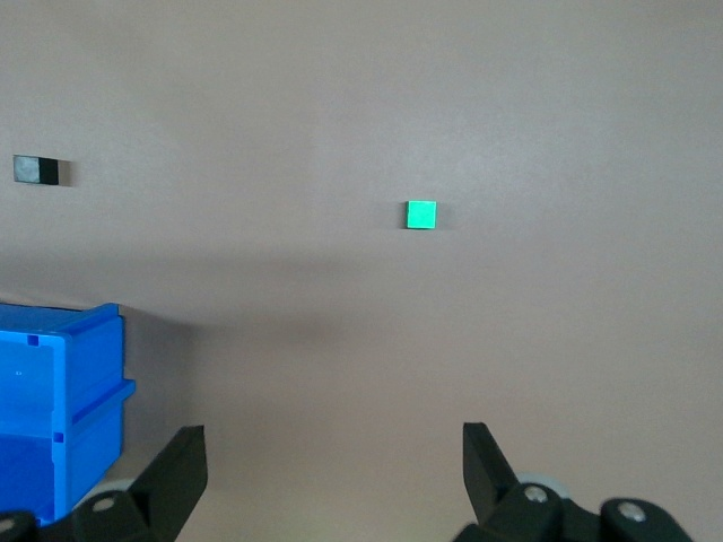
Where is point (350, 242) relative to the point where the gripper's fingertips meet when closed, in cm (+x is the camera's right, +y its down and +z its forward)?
(-0.8, -10.2, 44.1)

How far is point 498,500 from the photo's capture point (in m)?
0.112

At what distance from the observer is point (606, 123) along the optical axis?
0.565 m

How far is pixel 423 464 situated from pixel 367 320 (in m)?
0.238

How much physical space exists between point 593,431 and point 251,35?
72.9 centimetres

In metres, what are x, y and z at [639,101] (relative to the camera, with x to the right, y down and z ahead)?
(0.355, -0.222, 0.558)

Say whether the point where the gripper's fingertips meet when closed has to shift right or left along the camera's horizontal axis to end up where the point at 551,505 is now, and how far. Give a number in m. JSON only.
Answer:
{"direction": "right", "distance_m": 0.054}

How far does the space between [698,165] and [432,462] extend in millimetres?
549

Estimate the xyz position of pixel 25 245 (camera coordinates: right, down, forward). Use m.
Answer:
(-0.490, -0.039, 0.626)

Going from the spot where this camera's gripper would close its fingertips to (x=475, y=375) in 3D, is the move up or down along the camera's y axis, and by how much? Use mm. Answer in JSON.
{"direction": "down", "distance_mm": 88}

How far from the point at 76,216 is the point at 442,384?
57.6cm

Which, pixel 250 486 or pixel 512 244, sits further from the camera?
pixel 250 486

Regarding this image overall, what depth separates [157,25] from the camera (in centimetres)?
57.1

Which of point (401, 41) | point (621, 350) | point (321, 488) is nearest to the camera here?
point (401, 41)

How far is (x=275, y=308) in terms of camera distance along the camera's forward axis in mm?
625

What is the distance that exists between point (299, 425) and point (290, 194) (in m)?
0.339

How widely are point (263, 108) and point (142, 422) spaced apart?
19.66 inches

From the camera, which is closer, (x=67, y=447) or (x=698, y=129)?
(x=67, y=447)

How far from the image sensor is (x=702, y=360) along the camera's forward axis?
608mm

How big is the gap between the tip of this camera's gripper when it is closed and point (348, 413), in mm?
504

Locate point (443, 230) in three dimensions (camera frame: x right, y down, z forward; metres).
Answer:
(0.108, -0.057, 0.597)

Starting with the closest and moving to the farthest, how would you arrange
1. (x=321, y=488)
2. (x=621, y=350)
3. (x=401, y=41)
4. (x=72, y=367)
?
1. (x=72, y=367)
2. (x=401, y=41)
3. (x=621, y=350)
4. (x=321, y=488)

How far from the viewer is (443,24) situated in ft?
1.819

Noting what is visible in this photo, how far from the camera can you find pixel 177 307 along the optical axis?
24.84 inches

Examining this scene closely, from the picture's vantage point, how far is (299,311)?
0.624 metres

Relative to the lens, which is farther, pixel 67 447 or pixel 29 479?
pixel 29 479

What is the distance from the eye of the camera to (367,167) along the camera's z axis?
58.8 centimetres
